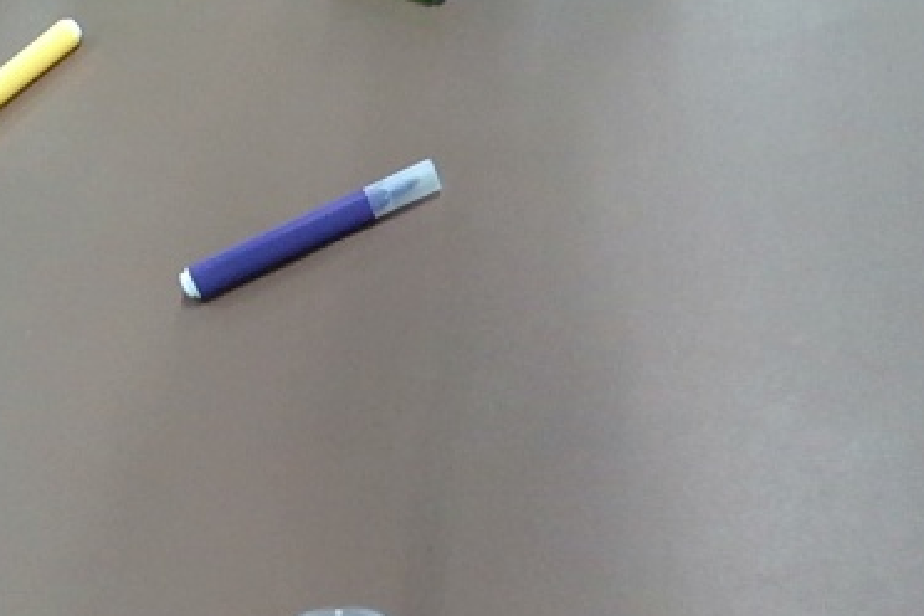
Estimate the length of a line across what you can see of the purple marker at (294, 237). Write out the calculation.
Actual size ~ 13.1 cm
Edge pixels: (182, 290), (435, 173)
Size in the image = sqrt((435 - 182)**2 + (290 - 173)**2) = 279 px
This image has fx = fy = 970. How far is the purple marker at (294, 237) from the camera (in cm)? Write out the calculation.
Distance from the camera = focal length * actual size / size in the image = 970 * 13.1 / 279 = 45.5 cm
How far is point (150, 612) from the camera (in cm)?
38.2
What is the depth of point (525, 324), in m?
0.412
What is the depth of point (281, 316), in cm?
44.3
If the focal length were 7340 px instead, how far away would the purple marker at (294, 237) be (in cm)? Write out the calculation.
Distance from the camera = focal length * actual size / size in the image = 7340 * 13.1 / 279 = 344.6 cm
